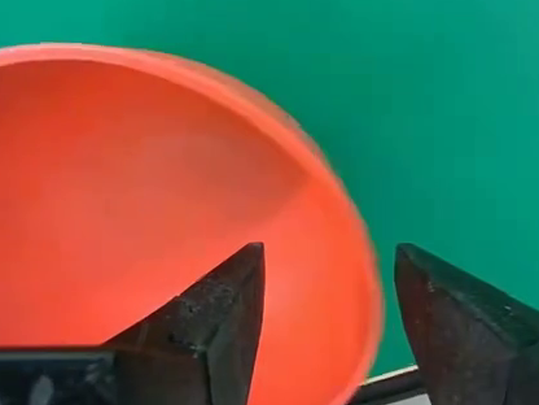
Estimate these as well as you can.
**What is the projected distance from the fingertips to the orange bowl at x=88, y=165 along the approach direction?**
Approximately 6.2 cm.

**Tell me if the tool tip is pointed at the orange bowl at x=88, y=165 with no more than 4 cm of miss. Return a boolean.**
false

